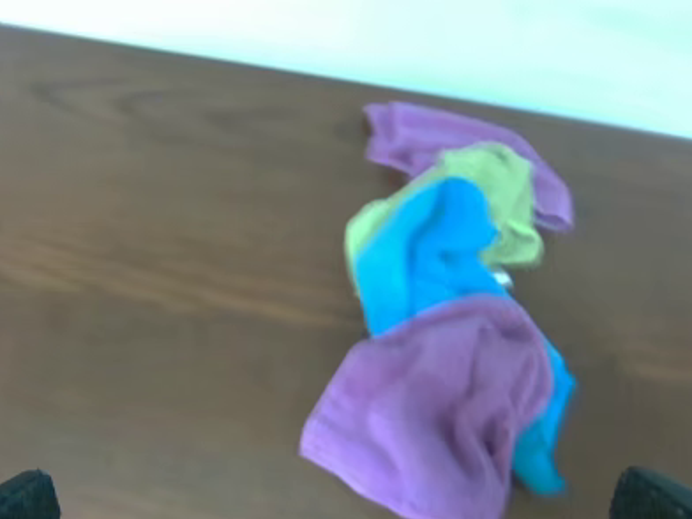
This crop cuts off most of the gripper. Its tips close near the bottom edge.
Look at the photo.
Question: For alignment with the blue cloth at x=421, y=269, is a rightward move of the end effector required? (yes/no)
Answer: Yes

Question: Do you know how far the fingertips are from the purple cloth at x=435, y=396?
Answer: 0.340 m

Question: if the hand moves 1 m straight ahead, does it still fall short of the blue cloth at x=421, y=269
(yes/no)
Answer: No

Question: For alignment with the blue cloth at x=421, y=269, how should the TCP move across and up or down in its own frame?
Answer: Right 0.078 m, down 0.105 m

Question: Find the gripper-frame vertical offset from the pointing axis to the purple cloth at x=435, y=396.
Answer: Down 0.166 m

